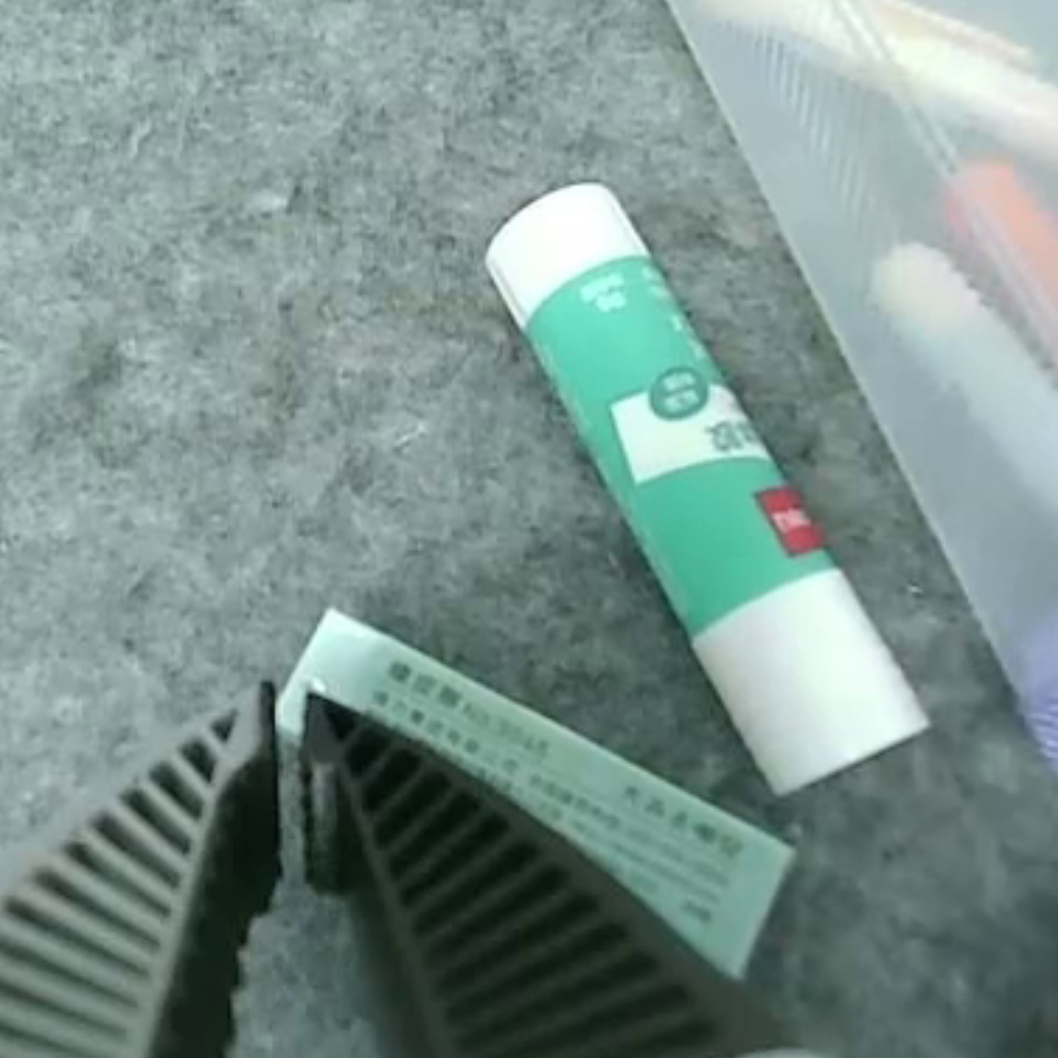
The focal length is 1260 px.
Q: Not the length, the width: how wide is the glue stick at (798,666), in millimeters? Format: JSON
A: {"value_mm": 19}
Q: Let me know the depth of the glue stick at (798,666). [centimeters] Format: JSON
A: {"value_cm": 14.4}
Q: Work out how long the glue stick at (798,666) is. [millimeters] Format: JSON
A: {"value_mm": 80}
